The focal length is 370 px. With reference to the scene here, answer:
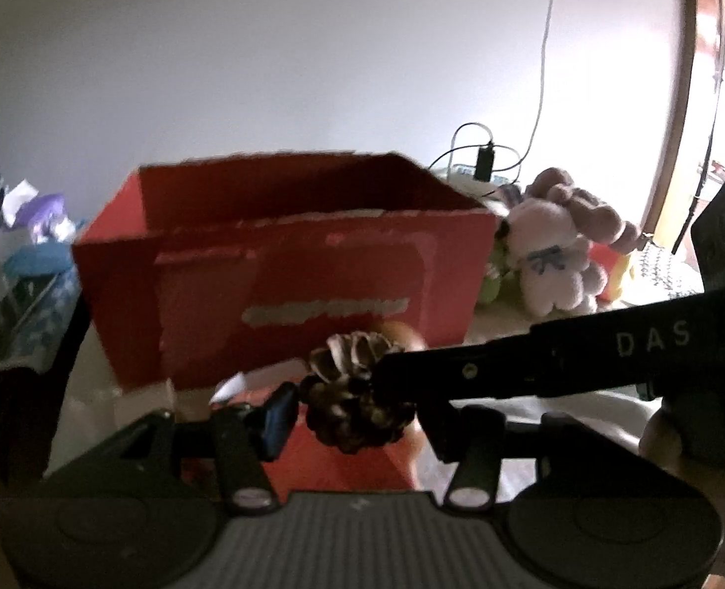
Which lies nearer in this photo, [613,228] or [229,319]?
[229,319]

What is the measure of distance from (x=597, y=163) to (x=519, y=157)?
355 millimetres

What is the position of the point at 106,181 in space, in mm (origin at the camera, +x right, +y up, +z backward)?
(-520, 231, -594)

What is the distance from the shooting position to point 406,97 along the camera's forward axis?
2.310 feet

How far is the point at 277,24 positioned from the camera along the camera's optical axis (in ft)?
1.790

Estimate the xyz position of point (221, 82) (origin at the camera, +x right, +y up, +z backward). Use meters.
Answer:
(-0.266, 0.402, -0.578)

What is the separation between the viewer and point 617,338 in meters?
0.072

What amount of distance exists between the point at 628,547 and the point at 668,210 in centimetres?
168.3

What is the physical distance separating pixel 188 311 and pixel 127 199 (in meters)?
0.154

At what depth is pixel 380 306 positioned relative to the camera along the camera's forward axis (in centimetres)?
26.2

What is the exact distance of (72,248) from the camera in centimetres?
16.7

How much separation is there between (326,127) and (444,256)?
55.5cm

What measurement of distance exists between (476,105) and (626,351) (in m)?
0.848

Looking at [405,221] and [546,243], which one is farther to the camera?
[546,243]

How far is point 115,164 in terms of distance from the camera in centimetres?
58.5

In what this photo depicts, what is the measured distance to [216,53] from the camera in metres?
0.541

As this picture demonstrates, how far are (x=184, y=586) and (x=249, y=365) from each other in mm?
227

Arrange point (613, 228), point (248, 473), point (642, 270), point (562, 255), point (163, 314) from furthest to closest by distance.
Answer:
point (642, 270)
point (562, 255)
point (613, 228)
point (163, 314)
point (248, 473)

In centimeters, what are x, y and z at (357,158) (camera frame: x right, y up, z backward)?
(-0.5, 14.8, -38.2)

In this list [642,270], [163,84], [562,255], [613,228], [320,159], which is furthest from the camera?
[642,270]

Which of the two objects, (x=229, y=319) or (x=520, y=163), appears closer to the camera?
(x=229, y=319)

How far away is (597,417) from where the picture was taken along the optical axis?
249mm

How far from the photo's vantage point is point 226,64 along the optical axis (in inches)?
22.13
